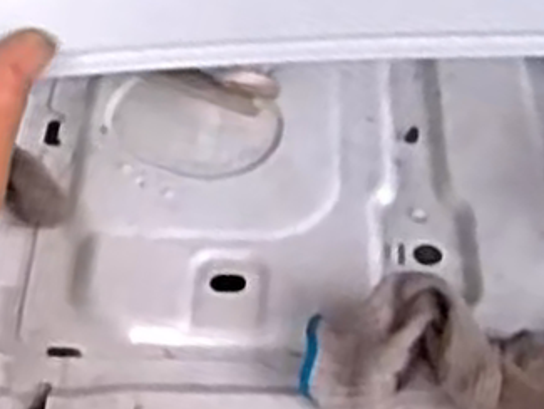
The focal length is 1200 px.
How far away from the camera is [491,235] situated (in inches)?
23.41

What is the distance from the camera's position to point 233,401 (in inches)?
20.73

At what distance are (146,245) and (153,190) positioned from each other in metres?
0.034

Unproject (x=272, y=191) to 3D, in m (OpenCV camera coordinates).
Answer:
(0.000, -0.006, 0.610)

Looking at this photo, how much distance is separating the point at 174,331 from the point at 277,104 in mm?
152

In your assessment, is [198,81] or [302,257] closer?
[302,257]

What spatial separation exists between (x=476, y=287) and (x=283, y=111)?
0.479 feet

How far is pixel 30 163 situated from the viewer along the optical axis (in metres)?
0.587

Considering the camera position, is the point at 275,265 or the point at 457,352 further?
the point at 275,265

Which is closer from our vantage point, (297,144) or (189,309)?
(189,309)

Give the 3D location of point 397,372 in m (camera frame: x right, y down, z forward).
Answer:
(0.053, 0.071, 0.504)

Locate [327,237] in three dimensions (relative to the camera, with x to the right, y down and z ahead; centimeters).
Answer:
(2.7, 1.6, 59.0)

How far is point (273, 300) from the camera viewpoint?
56.4 centimetres

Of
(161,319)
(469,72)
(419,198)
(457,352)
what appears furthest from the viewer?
(469,72)

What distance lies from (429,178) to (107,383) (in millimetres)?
201

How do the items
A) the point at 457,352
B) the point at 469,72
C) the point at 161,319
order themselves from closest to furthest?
the point at 457,352 < the point at 161,319 < the point at 469,72

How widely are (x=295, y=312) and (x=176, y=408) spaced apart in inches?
2.94

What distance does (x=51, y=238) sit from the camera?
1.934 feet

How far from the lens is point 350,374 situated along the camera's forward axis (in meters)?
0.519

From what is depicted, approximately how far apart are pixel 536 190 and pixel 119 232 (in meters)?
0.213

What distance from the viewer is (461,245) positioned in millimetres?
595

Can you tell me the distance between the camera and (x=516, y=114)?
66.2cm

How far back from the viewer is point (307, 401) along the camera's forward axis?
0.526m
